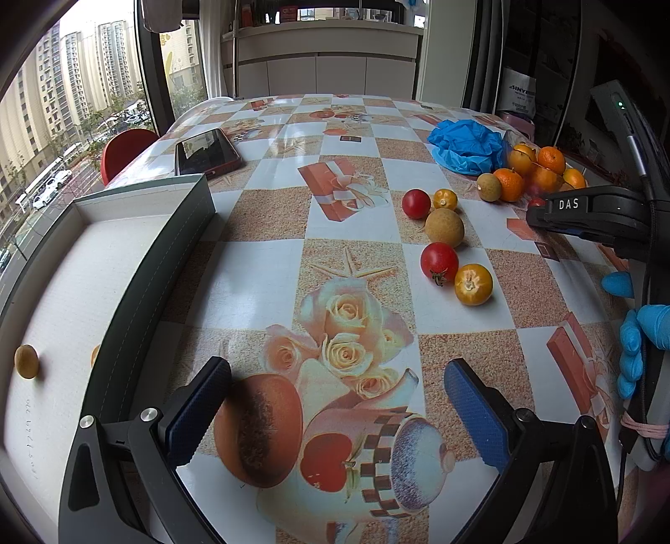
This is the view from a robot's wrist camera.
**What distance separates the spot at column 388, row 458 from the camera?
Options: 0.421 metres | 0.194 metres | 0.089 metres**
0.089 metres

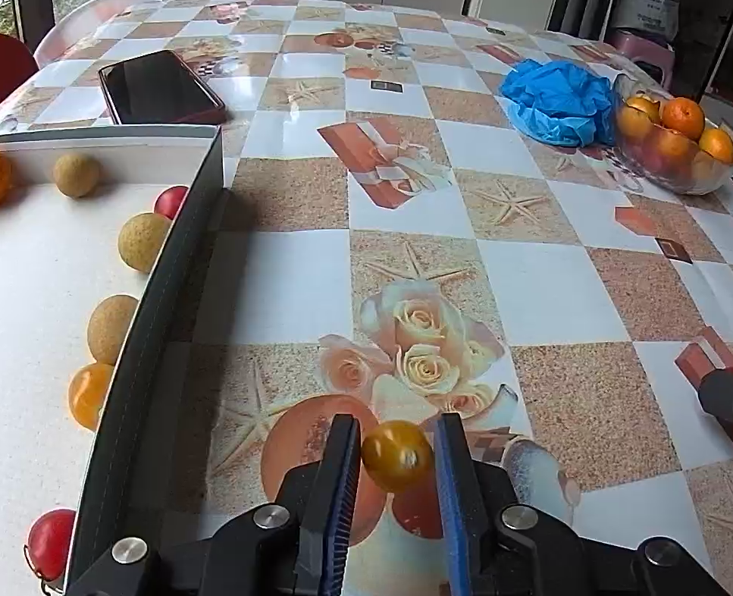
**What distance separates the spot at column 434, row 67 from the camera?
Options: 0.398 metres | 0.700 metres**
0.398 metres

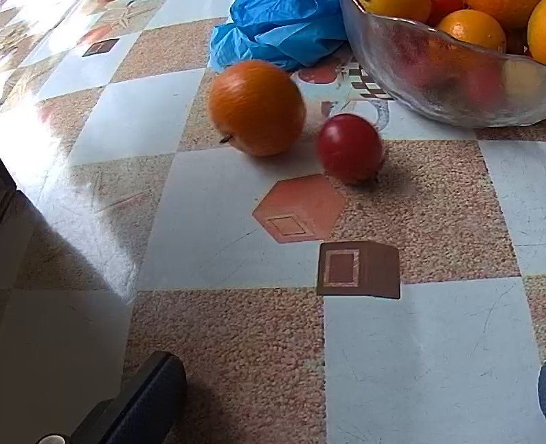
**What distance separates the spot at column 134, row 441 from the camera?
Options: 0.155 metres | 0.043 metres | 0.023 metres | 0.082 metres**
0.082 metres

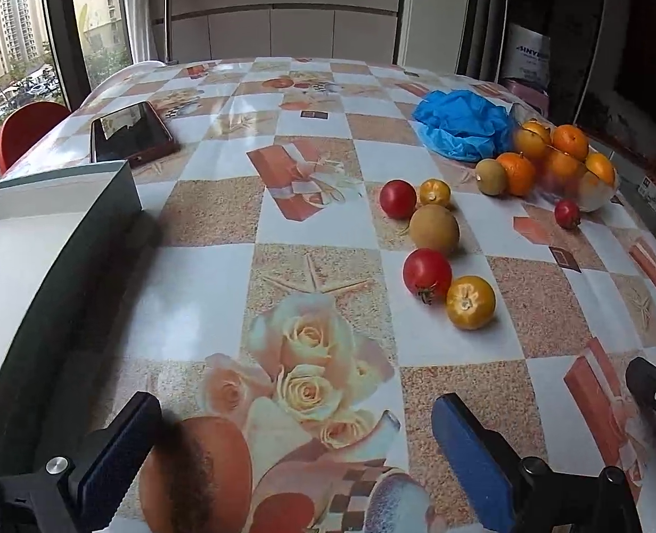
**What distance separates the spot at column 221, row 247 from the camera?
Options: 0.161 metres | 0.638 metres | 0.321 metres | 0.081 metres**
0.161 metres

